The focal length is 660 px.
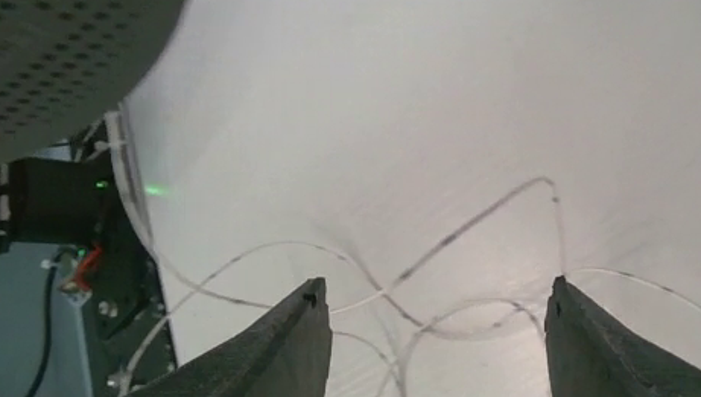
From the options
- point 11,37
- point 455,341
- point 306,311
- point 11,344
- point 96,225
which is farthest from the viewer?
point 11,344

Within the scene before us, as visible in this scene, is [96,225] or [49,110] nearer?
[49,110]

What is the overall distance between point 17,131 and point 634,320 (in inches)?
7.57

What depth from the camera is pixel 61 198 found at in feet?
1.625

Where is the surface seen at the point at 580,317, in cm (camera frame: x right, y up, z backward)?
(4.1, -2.1, -11.3)

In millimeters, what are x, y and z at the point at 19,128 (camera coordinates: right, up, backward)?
(-80, 17, -174)

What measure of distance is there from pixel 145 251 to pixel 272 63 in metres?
0.178

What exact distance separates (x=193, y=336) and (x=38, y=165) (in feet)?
0.575

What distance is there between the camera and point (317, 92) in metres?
0.362

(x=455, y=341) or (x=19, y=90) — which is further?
(x=455, y=341)

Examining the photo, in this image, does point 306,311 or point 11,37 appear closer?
point 306,311

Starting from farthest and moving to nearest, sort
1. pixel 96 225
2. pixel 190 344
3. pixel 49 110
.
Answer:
1. pixel 96 225
2. pixel 190 344
3. pixel 49 110

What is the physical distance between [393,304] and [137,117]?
305mm

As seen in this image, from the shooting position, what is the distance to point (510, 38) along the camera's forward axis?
0.879 feet

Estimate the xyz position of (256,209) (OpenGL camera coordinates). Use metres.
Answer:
(-0.053, -0.007, -0.394)

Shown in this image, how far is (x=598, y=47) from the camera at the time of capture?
9.29 inches

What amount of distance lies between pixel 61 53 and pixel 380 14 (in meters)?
0.204

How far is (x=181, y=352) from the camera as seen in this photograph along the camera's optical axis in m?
0.442

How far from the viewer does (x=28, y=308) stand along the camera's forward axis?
2.146 ft

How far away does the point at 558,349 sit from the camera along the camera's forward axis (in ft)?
0.419

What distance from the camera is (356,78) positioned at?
13.32 inches

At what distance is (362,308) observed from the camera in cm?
31.8
